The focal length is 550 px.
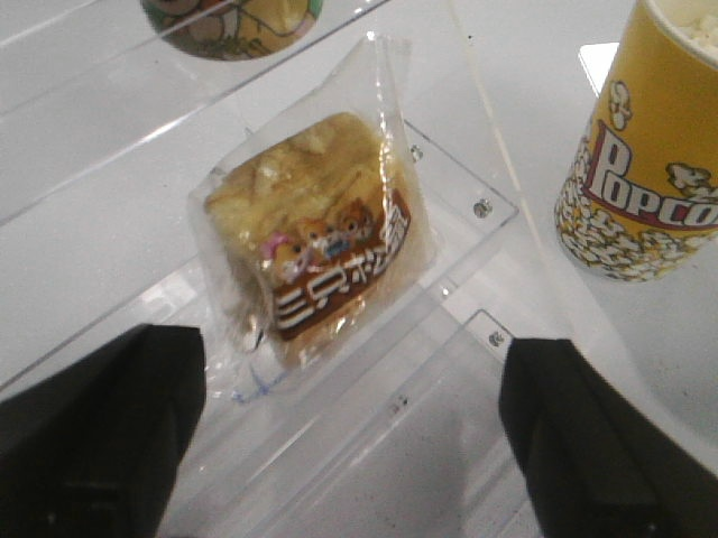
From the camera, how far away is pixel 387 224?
178mm

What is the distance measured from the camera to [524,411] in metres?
0.095

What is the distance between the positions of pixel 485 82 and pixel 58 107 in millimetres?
346

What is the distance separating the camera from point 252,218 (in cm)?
17.5

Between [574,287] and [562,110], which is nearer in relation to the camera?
[574,287]

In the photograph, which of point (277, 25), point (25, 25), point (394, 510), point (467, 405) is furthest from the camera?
point (25, 25)

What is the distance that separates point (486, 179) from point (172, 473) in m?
0.353

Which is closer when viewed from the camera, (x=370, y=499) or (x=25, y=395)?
(x=25, y=395)

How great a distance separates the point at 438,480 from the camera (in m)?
0.298

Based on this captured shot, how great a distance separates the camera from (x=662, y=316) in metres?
0.349

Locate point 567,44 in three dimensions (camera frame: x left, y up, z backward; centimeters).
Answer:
(-18.2, 17.6, -48.7)

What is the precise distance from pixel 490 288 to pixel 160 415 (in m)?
0.299

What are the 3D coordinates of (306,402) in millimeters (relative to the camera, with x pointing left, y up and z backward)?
(31, -92, -319)

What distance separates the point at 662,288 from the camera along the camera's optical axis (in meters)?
0.360

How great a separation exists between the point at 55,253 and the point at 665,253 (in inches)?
15.11

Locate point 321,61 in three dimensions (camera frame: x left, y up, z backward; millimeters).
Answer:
(33, 157, -474)

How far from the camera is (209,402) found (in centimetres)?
31.7

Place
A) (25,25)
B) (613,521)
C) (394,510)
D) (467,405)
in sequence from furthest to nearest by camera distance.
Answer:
(25,25) > (467,405) > (394,510) > (613,521)

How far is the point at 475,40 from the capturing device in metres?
0.493

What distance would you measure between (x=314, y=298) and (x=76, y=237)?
0.273 m

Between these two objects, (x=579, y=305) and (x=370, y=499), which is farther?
(x=579, y=305)

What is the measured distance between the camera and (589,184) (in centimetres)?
32.2
